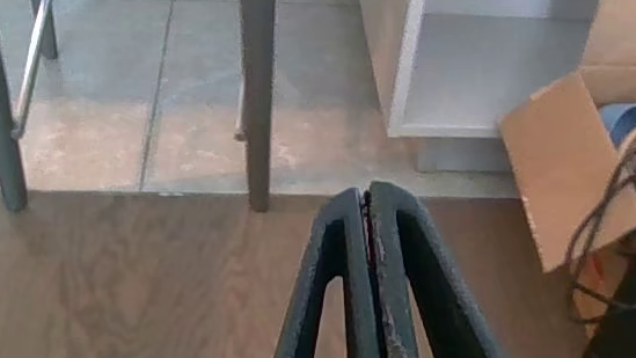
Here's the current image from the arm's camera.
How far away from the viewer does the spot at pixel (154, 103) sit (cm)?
125.3
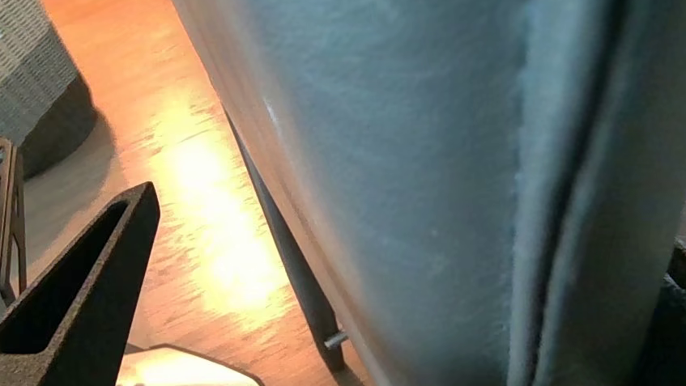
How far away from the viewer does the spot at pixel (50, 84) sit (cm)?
123.1
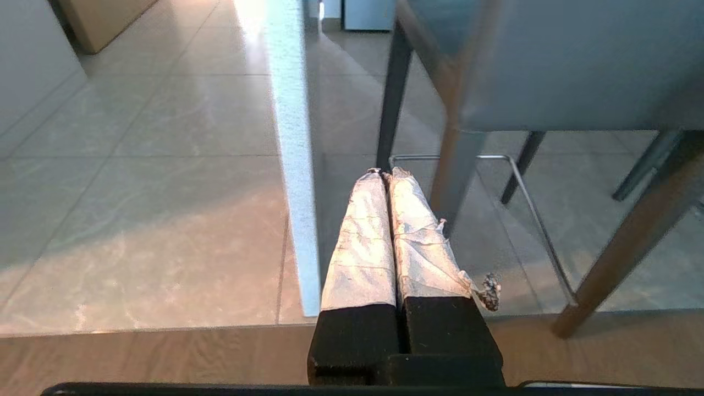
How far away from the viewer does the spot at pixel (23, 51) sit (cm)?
118.9
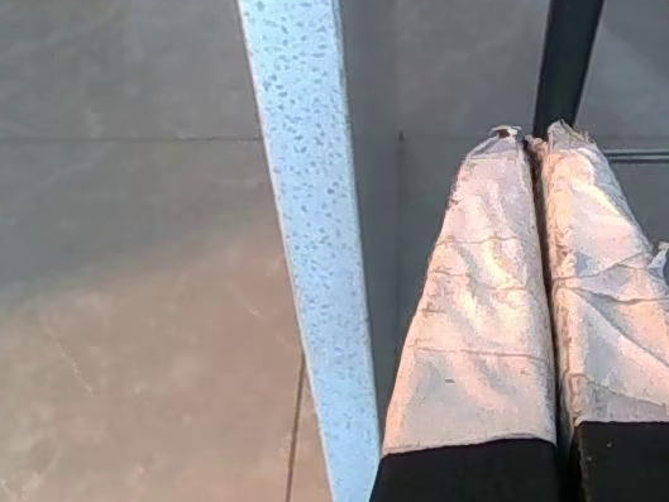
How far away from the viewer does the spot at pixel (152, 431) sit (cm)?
85.1
